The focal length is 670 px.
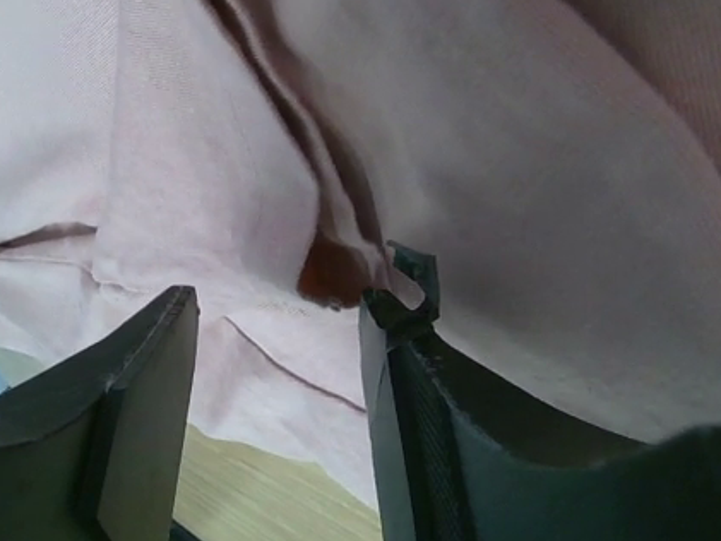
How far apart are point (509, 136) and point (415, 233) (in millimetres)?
30

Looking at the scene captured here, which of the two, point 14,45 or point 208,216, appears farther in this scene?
point 14,45

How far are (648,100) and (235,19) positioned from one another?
7.0 centimetres

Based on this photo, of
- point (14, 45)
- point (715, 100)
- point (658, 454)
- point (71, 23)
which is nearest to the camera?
point (658, 454)

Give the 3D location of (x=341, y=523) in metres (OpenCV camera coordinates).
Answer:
(-0.010, 0.115, 0.316)

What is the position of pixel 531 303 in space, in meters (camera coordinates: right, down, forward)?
(0.030, 0.006, 0.125)

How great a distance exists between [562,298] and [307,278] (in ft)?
0.195

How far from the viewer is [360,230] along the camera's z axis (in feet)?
0.461

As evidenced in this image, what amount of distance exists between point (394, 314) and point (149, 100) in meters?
0.075

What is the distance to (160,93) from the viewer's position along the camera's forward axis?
0.473 feet

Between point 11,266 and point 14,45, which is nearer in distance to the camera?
point 14,45

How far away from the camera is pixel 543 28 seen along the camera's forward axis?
0.095 metres

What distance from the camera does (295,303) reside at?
0.534ft

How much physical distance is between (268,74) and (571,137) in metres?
0.054

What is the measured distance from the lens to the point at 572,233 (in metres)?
0.114

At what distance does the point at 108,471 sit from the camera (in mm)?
73

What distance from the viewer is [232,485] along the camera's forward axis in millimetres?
393

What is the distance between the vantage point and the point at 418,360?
102 millimetres

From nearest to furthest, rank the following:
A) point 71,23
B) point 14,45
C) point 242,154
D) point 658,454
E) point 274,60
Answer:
1. point 658,454
2. point 274,60
3. point 242,154
4. point 71,23
5. point 14,45

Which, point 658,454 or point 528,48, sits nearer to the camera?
point 658,454

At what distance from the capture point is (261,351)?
0.656 feet

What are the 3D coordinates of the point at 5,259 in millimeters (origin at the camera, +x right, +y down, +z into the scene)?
(-180, -5, 324)

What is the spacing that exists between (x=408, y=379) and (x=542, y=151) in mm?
41
